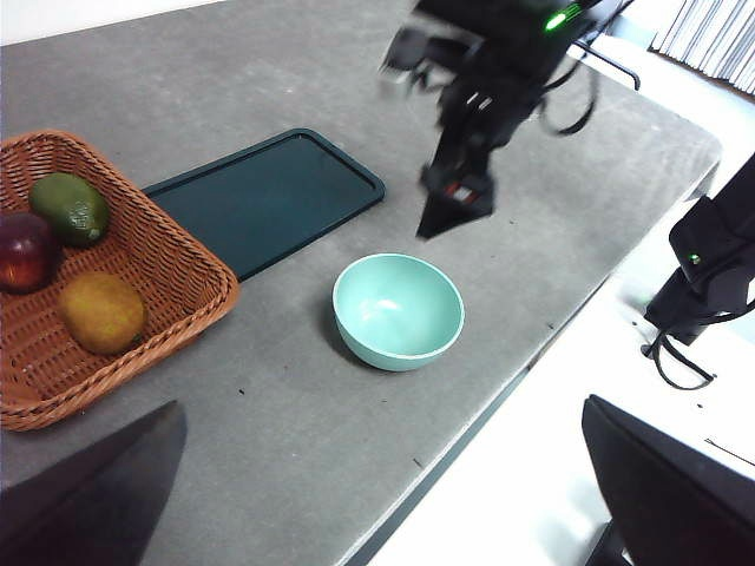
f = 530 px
(1) Of two statements, 'the green fruit at (x=72, y=208) is left of the centre' and 'the green fruit at (x=72, y=208) is right of the centre', which is true, the second or the first?
A: the first
B: the second
Solution: A
(2) In which direction, right or left, would the dark red fruit at (x=23, y=251) travel across the frame if it were taken away from the middle?
A: right
B: left
Solution: B
